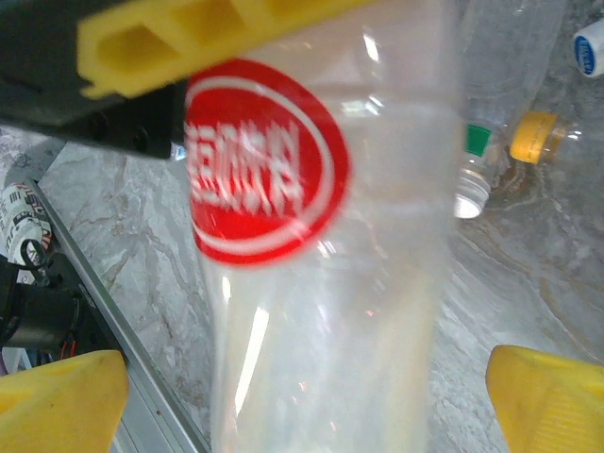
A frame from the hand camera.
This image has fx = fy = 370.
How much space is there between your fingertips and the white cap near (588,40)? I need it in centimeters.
25.3

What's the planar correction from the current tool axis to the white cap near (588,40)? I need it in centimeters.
right by 16.8, up by 8.0

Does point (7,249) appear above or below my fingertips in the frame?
above

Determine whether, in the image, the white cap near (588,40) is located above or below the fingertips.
above

